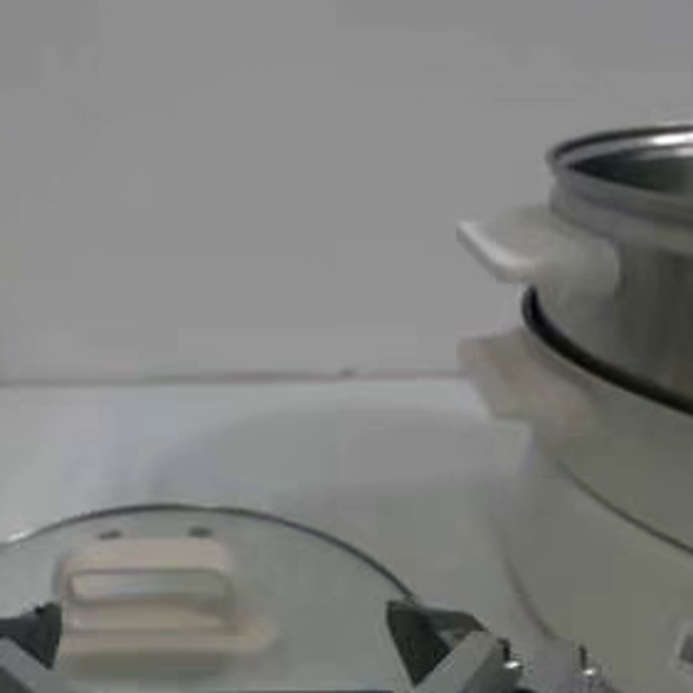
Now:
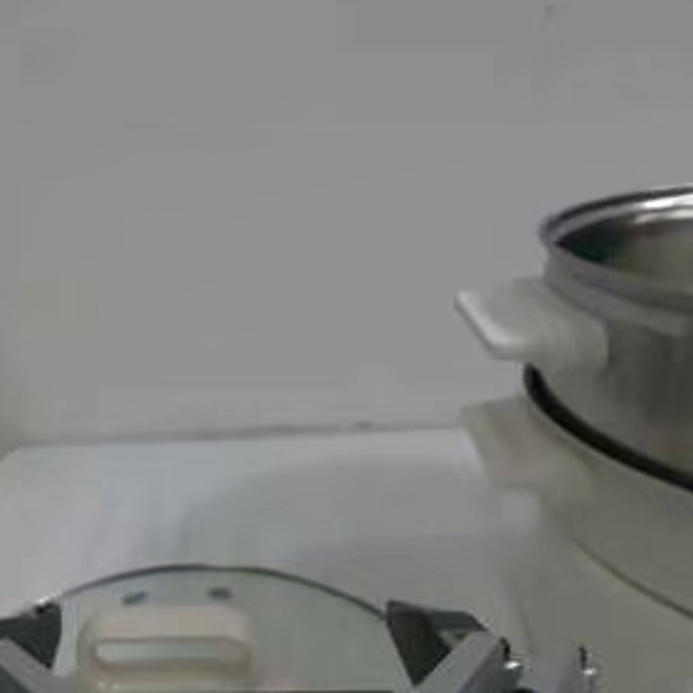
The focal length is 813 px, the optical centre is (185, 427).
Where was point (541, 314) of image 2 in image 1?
[548, 237]
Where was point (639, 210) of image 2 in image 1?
[648, 146]
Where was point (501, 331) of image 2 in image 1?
[507, 254]
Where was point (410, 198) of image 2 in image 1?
[402, 137]
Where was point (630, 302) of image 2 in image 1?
[641, 220]
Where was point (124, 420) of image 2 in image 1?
[100, 361]
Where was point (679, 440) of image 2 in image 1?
[689, 366]
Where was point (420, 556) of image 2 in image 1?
[402, 500]
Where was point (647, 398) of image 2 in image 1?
[657, 322]
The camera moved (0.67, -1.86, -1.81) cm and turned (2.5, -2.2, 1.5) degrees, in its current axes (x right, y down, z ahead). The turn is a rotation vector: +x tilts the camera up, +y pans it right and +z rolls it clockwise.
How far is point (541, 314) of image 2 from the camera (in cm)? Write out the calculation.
Same point in image 1: (548, 237)
Lens distortion: small
Corrected for the turn = (548, 237) rotated by (-2.5, 2.2, -1.5) degrees = (578, 261)
Shift in y = 261 - 314 = -53 px
Pixels from centre = 261 - 427 = -166 px
Depth = (focal length * move down - pixels from centre * move ahead) / shift = (813 * (-1.86) - (-166) * (-1.81)) / (-53) = (-1512.18 - 300.46) / (-53) = -1812.64 / (-53) = 34.2 cm
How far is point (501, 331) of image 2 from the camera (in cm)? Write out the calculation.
Same point in image 1: (507, 254)
Lens distortion: small
Corrected for the turn = (507, 254) rotated by (-2.5, 2.2, -1.5) degrees = (536, 279)
Shift in y = 279 - 331 = -52 px
Pixels from centre = 279 - 427 = -148 px
Depth = (focal length * move down - pixels from centre * move ahead) / shift = (813 * (-1.86) - (-148) * (-1.81)) / (-52) = (-1512.18 - 267.88) / (-52) = -1780.06 / (-52) = 34.2 cm
